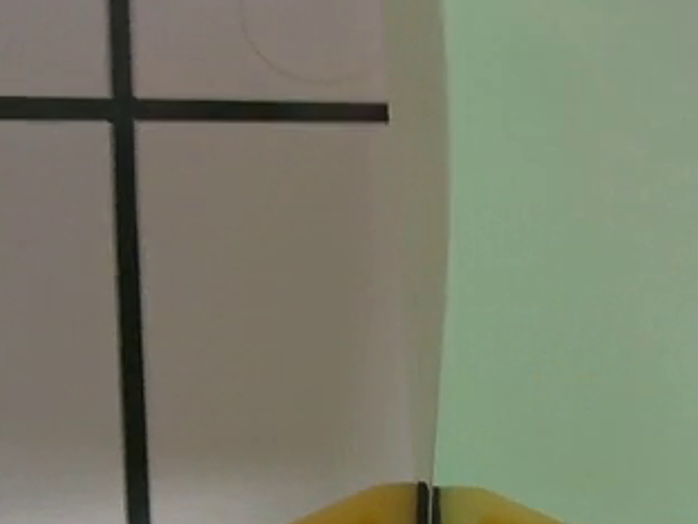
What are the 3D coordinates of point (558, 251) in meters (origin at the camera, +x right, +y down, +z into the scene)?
(0.043, -0.002, 0.177)

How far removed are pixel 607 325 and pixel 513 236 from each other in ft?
0.094

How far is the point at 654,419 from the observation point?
18.4cm

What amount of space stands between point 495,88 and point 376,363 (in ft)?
0.194

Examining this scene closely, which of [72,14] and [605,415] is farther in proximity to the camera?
[605,415]

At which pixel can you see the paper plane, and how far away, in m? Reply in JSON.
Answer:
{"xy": [690, 182], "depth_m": 0.188}

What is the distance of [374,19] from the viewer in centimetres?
16.5

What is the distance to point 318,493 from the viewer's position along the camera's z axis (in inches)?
6.18

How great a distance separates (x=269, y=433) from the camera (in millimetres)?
155

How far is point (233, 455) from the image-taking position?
0.501 ft

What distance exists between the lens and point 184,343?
0.151 m

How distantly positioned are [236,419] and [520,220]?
0.067 metres

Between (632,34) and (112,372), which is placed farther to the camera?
(632,34)

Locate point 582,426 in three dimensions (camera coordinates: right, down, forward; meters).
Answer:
(0.047, 0.033, 0.178)

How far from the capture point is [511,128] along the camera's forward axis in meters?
0.174

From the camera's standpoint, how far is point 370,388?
0.528 feet

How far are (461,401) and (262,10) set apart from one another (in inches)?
3.20
